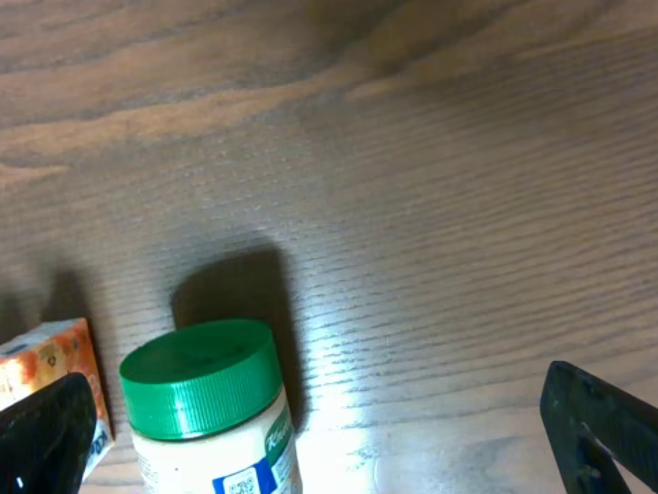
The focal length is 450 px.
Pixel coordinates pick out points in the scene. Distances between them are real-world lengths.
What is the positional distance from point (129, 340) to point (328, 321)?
10.4 centimetres

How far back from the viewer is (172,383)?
0.155 metres

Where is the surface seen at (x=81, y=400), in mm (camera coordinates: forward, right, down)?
(89, -51, 32)

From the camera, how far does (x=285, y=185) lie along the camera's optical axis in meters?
0.209

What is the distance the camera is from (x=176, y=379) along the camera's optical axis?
0.518 feet

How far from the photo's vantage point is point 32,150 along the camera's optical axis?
0.209 metres

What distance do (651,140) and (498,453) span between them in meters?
0.165

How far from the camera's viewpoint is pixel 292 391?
8.98 inches

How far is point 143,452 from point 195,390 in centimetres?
3.6

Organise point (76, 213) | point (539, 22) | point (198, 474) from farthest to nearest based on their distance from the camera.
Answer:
point (76, 213) > point (539, 22) > point (198, 474)

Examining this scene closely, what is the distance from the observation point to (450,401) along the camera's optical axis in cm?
22.7

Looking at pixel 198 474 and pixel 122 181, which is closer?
pixel 198 474

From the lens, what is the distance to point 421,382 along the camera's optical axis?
225 millimetres

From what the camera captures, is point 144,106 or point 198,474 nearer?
point 198,474

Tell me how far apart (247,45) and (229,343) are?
132mm

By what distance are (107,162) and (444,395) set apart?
0.663 ft

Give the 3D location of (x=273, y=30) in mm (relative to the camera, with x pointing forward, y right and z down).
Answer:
(196, -25, -96)

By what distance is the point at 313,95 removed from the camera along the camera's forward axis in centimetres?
20.1

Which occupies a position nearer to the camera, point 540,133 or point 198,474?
point 198,474

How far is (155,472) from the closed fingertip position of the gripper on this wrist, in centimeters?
10.3

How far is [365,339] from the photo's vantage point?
222 millimetres

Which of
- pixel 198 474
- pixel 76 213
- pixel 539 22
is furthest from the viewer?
pixel 76 213

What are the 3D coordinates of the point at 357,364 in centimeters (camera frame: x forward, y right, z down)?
(22.4, 1.4, 5.9)

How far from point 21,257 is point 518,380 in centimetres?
25.9

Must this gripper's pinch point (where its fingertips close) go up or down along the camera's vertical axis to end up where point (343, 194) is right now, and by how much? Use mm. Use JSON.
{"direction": "up", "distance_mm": 59}

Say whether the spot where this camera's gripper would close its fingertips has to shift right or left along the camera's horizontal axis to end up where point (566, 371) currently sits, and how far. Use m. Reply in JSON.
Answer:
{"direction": "right", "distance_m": 0.052}

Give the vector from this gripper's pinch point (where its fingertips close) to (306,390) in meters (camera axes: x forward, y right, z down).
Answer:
(0.133, -0.007, 0.039)
